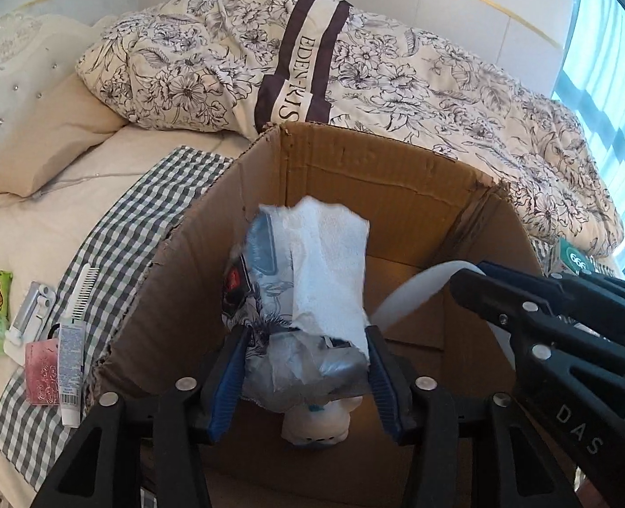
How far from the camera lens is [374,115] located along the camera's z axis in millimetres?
446

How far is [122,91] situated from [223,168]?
376 mm

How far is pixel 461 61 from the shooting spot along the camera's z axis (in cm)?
50.9

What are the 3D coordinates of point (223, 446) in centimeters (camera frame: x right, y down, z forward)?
(-7.0, 15.3, 17.0)

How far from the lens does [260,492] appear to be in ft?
0.487

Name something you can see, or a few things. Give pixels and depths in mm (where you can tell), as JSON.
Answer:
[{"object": "pink card", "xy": [41, 371]}, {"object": "soft tissue pack", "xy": [308, 277], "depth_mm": 107}, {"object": "tube", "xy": [70, 371]}, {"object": "open brown cardboard box", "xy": [387, 180], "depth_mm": 243}, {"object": "strip", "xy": [414, 290]}, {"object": "comb", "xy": [83, 290], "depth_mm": 231}]

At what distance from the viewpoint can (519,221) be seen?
0.572 ft

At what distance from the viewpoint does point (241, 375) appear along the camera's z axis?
85mm

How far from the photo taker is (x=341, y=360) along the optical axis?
8.9cm

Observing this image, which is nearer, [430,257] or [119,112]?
[430,257]

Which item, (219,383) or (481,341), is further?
(481,341)

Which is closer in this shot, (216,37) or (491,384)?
(491,384)

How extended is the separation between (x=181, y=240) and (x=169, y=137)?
48.4 cm

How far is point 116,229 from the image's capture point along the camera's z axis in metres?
0.286

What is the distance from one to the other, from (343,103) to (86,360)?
1.851ft

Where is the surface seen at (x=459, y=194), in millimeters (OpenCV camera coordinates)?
(140, -57, 230)

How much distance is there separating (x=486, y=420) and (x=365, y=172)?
225mm

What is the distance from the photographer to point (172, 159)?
0.396 metres
